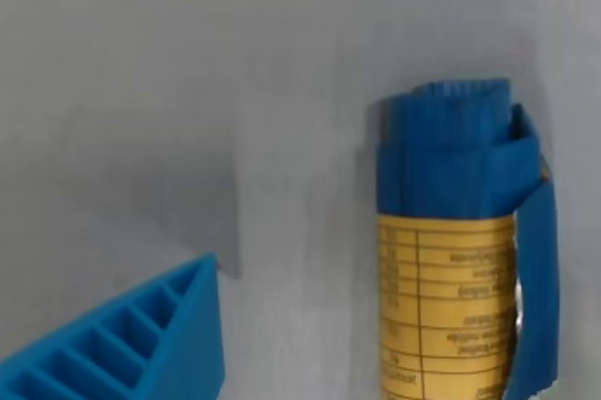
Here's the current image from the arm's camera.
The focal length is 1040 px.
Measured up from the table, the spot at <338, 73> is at 0.0 inches.
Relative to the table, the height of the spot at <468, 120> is 1.0 inches.
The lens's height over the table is 8.1 inches.
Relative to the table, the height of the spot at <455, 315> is 1.3 inches.
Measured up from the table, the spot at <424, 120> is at 1.0 inches.
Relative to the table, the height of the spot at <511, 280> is 1.2 inches.
